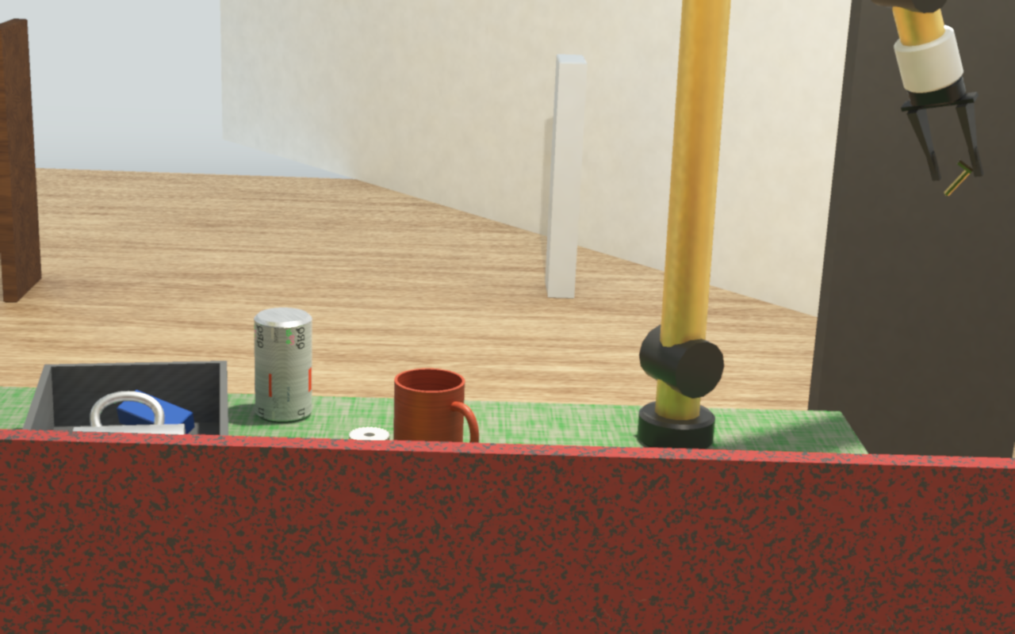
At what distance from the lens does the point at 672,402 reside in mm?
1678

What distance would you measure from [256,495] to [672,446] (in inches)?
26.64

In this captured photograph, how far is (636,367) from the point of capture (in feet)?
13.181

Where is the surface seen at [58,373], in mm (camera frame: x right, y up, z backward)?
(-500, -63, -1654)

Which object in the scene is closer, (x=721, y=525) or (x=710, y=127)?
(x=721, y=525)

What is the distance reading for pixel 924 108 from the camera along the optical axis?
1779 millimetres

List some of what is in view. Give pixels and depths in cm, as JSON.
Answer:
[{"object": "mug", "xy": [431, 406], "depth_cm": 155.0}]

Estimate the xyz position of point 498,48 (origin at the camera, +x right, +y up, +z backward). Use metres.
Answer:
(-0.033, 0.970, -5.372)

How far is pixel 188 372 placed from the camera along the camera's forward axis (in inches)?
66.16

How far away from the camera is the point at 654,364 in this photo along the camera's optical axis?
5.499ft

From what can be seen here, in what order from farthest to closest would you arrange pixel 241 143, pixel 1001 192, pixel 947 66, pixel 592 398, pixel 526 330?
pixel 241 143 > pixel 526 330 > pixel 592 398 > pixel 1001 192 > pixel 947 66

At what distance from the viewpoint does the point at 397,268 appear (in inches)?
191.68

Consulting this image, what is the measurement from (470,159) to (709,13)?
407.1cm

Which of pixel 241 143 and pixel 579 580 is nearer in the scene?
pixel 579 580

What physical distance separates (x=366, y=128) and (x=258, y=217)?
0.782 meters

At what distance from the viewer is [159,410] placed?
58.61 inches

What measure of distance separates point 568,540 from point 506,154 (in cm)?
438.3

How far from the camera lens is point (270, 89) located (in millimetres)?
6489
